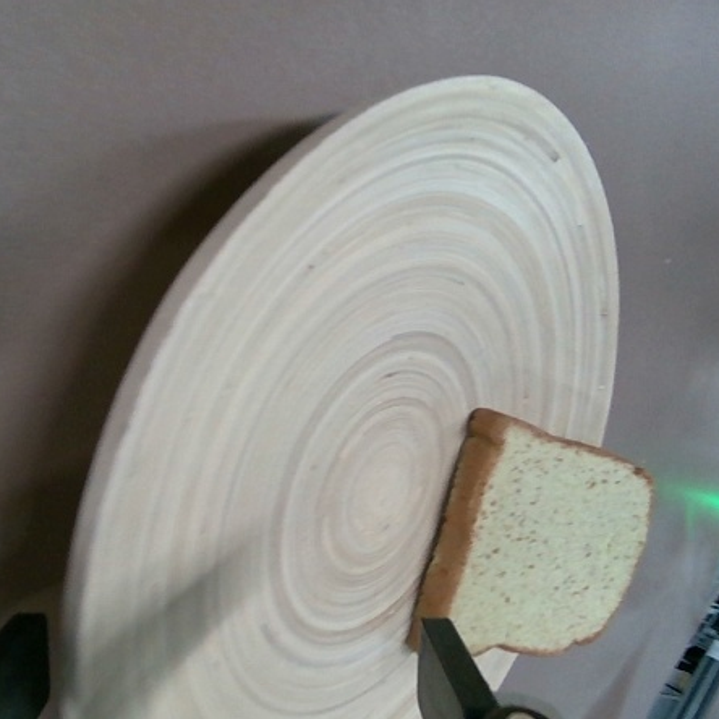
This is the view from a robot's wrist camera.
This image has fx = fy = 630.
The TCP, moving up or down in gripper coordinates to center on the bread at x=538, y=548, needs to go 1 in down.
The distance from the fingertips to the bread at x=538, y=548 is 8 in.
